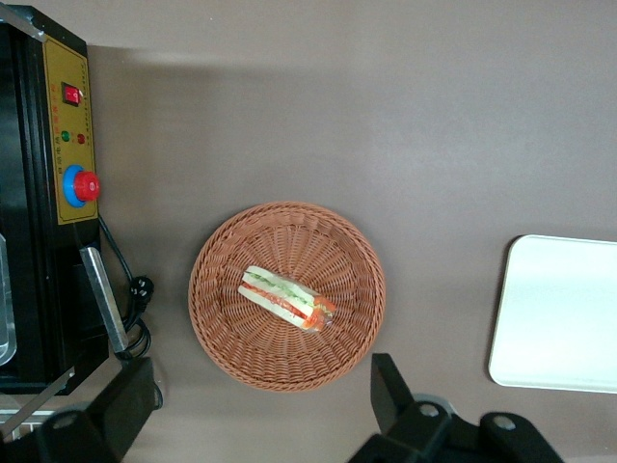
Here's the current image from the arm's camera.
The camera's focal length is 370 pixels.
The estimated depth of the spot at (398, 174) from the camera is 59 cm.
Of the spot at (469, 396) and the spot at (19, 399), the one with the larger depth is the spot at (469, 396).
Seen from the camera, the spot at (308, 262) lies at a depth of 59 cm.
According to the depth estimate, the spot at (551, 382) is 64 cm from the camera.
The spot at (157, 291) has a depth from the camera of 60 cm.
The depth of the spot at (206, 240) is 60 cm.
